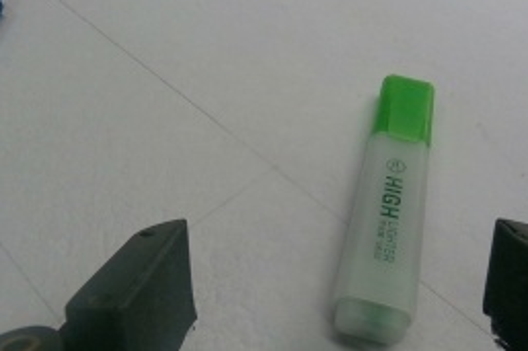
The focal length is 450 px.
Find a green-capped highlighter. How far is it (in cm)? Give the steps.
Location: (381, 263)
Opposite edges: (354, 203), (421, 215)
Apparent size = sqrt((421 - 354)^2 + (215 - 203)^2) = 68 px
Actual size: about 2.3 cm
Distance = focal length * actual size / apparent size = 450 * 2.3 / 68 = 15.2 cm
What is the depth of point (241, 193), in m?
0.17
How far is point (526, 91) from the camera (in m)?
0.22
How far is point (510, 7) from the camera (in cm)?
26.8
